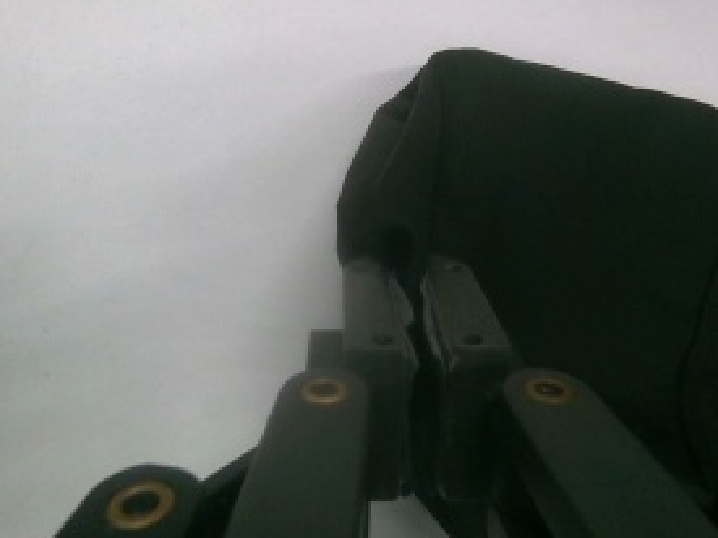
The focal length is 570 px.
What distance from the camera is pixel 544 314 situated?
0.168m

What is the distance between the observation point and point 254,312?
0.144m

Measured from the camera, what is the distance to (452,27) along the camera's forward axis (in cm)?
21.6

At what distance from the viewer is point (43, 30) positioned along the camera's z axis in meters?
0.168

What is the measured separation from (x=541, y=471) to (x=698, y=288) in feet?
0.495

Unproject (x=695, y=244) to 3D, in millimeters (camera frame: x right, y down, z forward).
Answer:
(109, -8, 186)

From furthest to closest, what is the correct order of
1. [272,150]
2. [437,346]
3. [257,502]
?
[272,150] → [437,346] → [257,502]

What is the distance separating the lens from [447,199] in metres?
0.165

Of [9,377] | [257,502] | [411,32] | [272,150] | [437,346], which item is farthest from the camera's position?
[411,32]

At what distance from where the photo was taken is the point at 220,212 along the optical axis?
6.10 inches

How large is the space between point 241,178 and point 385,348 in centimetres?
9.8

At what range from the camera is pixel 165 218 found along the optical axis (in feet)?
0.492

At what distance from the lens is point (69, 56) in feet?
0.546

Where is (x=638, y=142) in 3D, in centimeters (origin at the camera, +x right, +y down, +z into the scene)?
(9.1, -4.2, 18.7)

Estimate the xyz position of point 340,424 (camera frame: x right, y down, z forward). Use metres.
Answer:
(-0.002, 0.018, 0.066)

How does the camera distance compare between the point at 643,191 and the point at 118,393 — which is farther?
the point at 643,191

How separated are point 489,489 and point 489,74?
135 millimetres

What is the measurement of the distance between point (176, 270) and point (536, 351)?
0.102m

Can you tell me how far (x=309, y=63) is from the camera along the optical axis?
0.189 meters

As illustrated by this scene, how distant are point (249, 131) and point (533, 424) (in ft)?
0.429

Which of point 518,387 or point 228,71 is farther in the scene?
point 228,71

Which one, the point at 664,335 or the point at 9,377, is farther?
the point at 664,335
